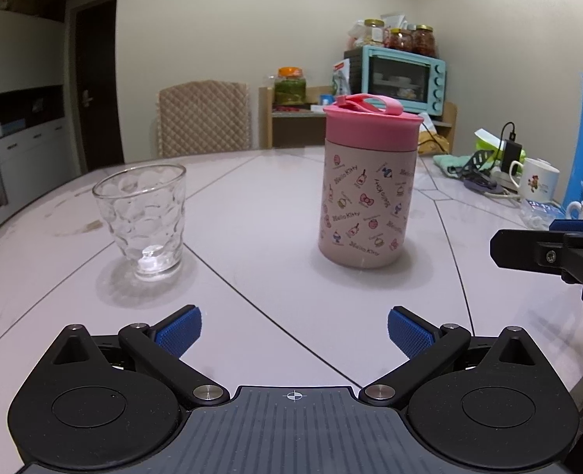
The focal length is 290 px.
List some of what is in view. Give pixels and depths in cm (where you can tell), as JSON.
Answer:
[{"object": "table", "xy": [254, 292], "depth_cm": 23.6}, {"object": "bottle", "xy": [367, 198], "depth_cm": 23.1}, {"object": "glass", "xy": [145, 220]}]

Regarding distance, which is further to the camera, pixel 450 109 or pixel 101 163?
pixel 101 163

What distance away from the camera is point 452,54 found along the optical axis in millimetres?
1034

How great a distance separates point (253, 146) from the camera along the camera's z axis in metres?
1.295

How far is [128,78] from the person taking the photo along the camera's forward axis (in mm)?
1133

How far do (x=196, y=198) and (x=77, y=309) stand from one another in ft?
0.814

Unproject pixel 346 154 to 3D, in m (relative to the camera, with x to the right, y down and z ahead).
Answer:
(0.044, -0.066, 0.224)

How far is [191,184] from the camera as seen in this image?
18.63 inches

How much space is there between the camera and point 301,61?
1244 millimetres

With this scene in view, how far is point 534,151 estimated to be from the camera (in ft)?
2.506

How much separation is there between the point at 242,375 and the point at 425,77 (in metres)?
1.420

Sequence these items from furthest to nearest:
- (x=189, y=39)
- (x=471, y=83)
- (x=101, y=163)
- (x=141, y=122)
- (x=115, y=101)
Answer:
1. (x=101, y=163)
2. (x=115, y=101)
3. (x=141, y=122)
4. (x=189, y=39)
5. (x=471, y=83)

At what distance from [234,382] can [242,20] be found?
1484mm

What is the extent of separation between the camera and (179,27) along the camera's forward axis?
1.069 m

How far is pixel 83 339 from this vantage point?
0.074 m

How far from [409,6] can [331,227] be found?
166.3 centimetres

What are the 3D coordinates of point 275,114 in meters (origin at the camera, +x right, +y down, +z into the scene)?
(-0.062, -0.460, 1.041)

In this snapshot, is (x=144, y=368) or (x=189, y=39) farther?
(x=189, y=39)
